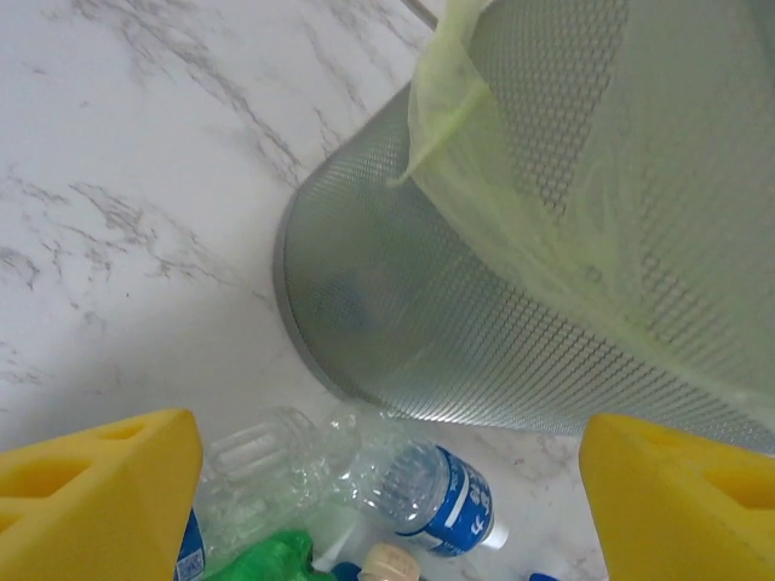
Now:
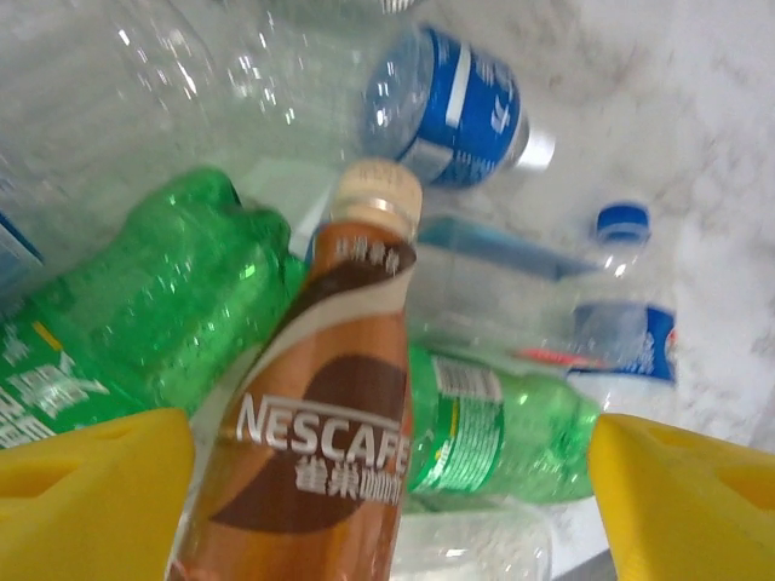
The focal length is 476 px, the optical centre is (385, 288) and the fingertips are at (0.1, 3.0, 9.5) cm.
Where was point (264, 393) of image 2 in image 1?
out of view
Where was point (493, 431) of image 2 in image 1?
out of view
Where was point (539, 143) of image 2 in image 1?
[498, 534]
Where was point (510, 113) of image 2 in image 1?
[484, 523]
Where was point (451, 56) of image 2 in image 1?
[456, 487]
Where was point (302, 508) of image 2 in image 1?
out of view
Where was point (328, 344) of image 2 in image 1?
out of view
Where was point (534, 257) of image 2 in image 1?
out of view
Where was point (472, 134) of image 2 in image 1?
[457, 535]
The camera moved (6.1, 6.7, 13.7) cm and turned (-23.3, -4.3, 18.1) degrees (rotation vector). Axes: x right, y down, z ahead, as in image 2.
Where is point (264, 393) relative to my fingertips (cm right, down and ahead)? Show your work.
In image 1: out of view, so can't triangulate
Depth ~ 12.8 cm
Right of the camera = (x - centre x) * depth / focal length = (264 - 385) * 12.8 / 476 = -3.3 cm
Down from the camera = (y - centre y) * depth / focal length = (393 - 288) * 12.8 / 476 = 2.8 cm
From the fingertips = (right, down, depth) - fingertips = (-3.3, 2.8, 12.8) - (0.1, 3.0, 9.5) = (-3.4, -0.2, 3.3) cm
Between the fingers? no
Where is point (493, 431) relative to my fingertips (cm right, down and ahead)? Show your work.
In image 1: out of view, so can't triangulate
Depth ~ 18.7 cm
Right of the camera = (x - centre x) * depth / focal length = (493 - 385) * 18.7 / 476 = 4.2 cm
Down from the camera = (y - centre y) * depth / focal length = (431 - 288) * 18.7 / 476 = 5.6 cm
From the fingertips = (right, down, depth) - fingertips = (4.2, 5.6, 18.7) - (0.1, 3.0, 9.5) = (4.1, 2.6, 9.2) cm
Between the fingers? no
